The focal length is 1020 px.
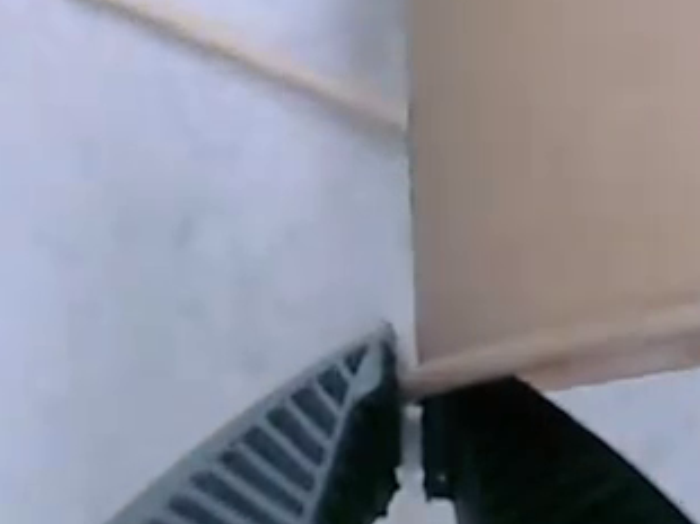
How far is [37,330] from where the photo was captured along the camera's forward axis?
0.23 m

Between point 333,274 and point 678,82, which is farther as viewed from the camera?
point 333,274

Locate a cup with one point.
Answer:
[689, 23]

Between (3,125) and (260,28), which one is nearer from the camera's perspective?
(260,28)

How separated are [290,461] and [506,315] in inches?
1.07

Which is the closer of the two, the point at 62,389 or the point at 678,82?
the point at 678,82

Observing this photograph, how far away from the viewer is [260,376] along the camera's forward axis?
20.2 cm

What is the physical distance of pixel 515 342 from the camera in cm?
10.0

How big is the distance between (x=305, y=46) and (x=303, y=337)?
2.16 inches

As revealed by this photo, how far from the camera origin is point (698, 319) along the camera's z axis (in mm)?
88

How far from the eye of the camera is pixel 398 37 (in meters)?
0.18

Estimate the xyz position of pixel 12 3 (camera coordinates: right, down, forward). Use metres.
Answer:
(-0.070, -0.054, 0.219)

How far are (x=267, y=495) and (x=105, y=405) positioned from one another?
12.5cm

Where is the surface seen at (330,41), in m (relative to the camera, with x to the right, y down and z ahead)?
(-0.004, -0.040, 0.186)

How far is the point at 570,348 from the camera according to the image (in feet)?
0.31

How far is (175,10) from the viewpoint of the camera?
0.657 ft

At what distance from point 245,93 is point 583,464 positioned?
0.11m

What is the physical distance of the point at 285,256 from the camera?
0.643ft
